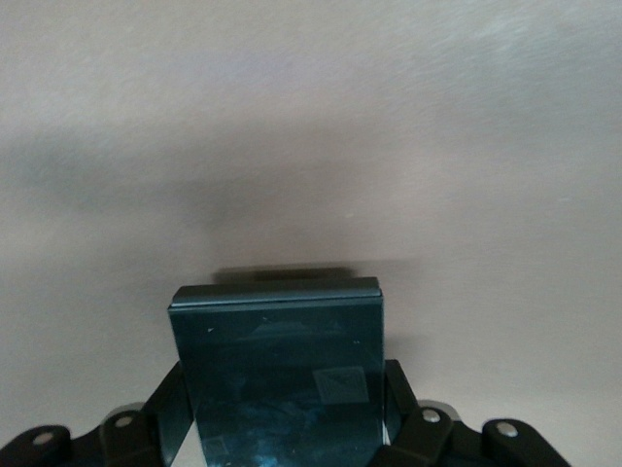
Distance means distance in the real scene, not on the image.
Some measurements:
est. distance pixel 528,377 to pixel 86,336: 0.19 m
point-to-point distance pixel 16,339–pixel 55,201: 0.07 m
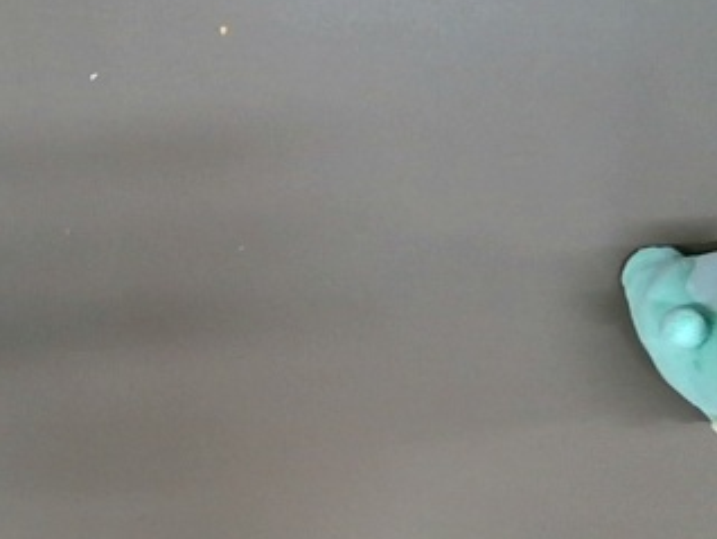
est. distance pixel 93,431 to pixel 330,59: 0.29 m
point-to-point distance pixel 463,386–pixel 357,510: 0.12 m
